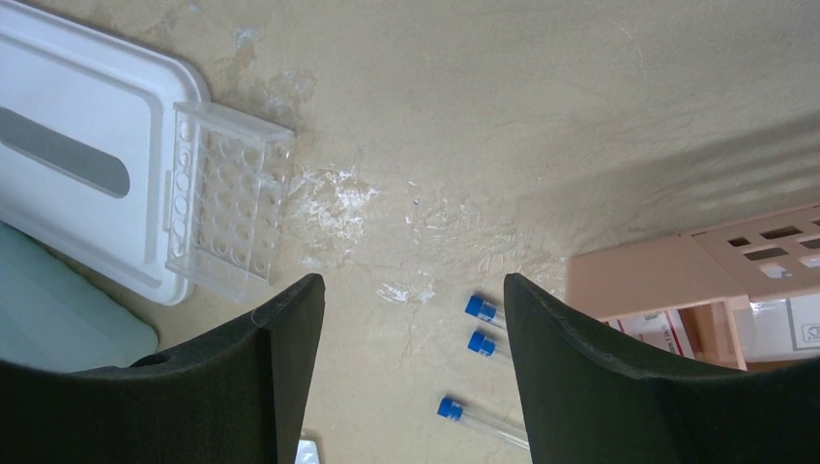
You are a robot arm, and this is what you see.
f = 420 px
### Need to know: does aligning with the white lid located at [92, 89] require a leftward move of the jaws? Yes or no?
yes

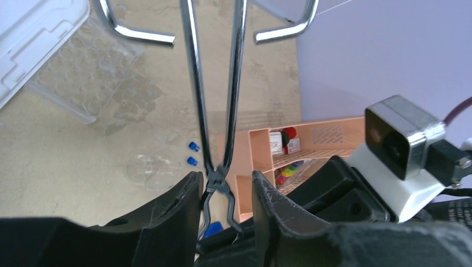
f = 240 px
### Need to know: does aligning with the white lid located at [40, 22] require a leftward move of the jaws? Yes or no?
yes

